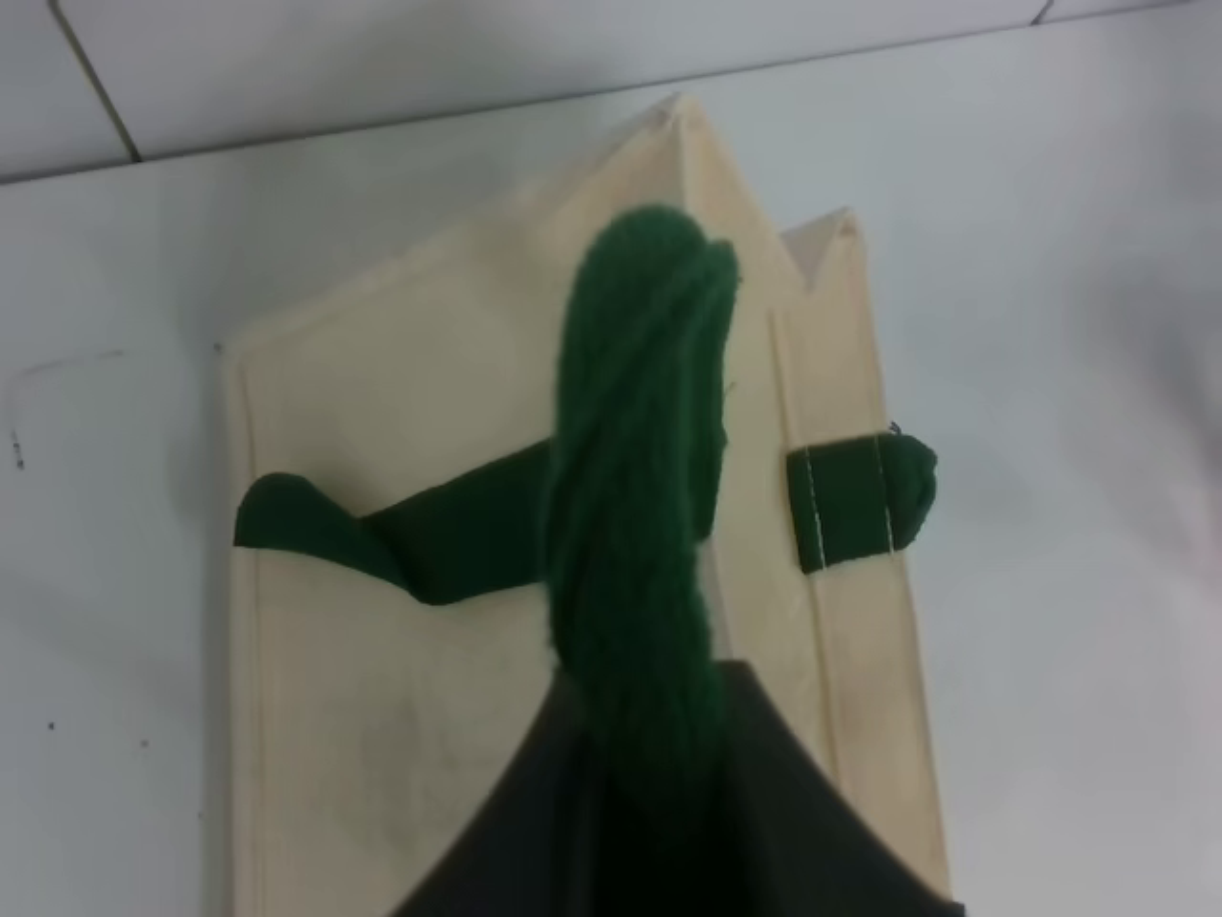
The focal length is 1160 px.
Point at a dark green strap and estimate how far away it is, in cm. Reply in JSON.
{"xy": [863, 491], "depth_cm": 48.1}
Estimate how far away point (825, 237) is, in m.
0.51
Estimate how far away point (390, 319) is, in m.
0.48
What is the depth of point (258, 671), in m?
0.46
